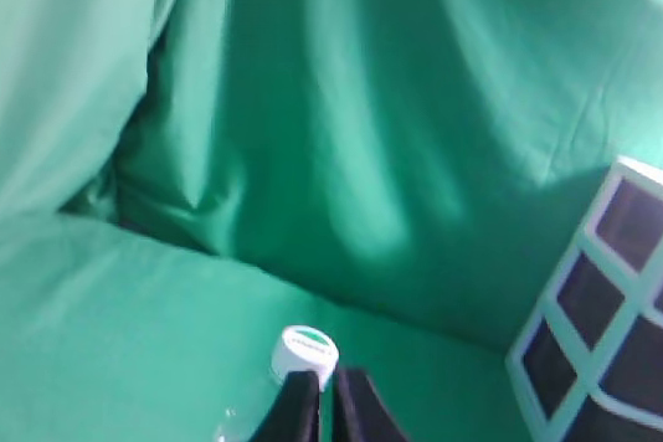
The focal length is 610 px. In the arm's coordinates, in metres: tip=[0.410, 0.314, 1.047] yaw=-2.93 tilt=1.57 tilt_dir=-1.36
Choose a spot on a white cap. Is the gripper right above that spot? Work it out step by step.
White cap: at (303, 351)
Going straight down, the gripper lands: below the picture
Offset right in the picture ≈ 0.015 m
Offset up in the picture ≈ 0.162 m
Picture right, in the arm's axes = (cos(yaw), sin(yaw)) = (cos(-2.93), sin(-2.93)) = (-0.978, -0.210)
Picture up, in the arm's axes = (-sin(yaw), cos(yaw)) = (0.210, -0.978)
Move = offset right * picture right + offset up * picture up = 0.015 * (-0.978, -0.210) + 0.162 * (0.210, -0.978) = (0.019, -0.162) m
Target = tip + move = (0.410, 0.314) + (0.019, -0.162) = (0.429, 0.152) m
Distance to move = sqrt(0.019^2 + (-0.162)^2) = 0.163 m
Lined up (within 0.02 m)? 0.163 >= 0.02, so no
